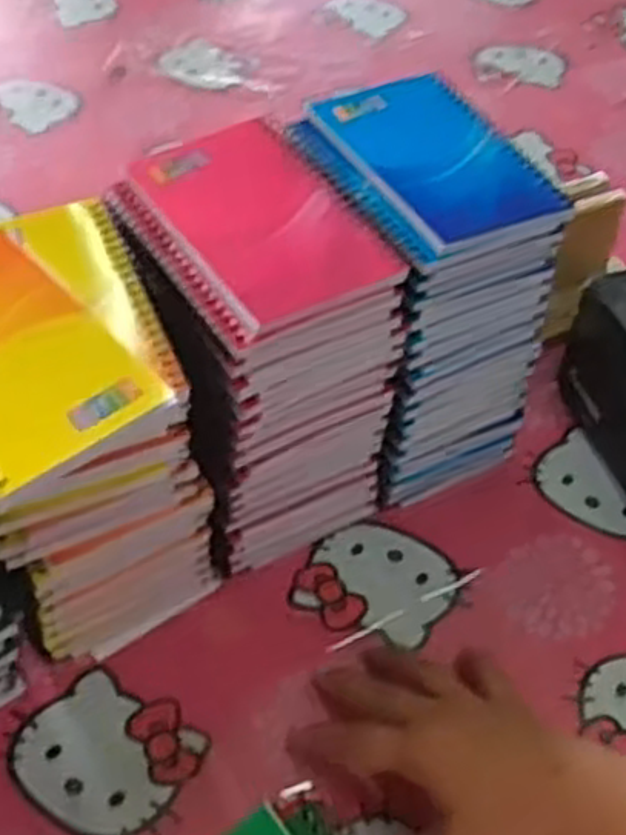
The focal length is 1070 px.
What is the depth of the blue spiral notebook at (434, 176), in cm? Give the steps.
Edges: (303, 118), (567, 208)
Physical size ~ 14.2 cm
Size in the image = sqrt((567 - 303)**2 + (208 - 118)**2) = 279 px
Distance from the camera = focal length * physical size / size in the image = 1070 * 14.2 / 279 = 54.5 cm
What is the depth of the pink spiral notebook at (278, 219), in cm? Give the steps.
Edges: (114, 188), (406, 270)
Physical size ~ 14.3 cm
Size in the image = sqrt((406 - 114)**2 + (270 - 188)**2) = 303 px
Distance from the camera = focal length * physical size / size in the image = 1070 * 14.3 / 303 = 50.5 cm
